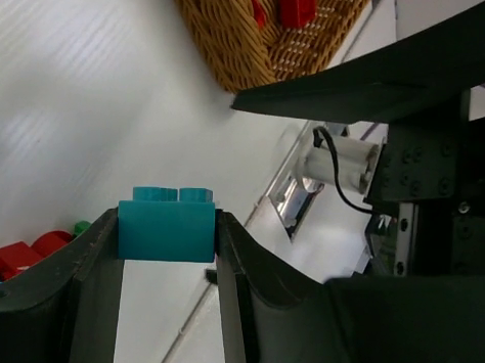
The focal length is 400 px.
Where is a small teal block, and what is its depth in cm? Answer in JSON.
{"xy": [165, 229], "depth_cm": 12.8}
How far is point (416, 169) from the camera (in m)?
0.174
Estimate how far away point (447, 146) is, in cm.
15.8
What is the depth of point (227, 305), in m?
0.101
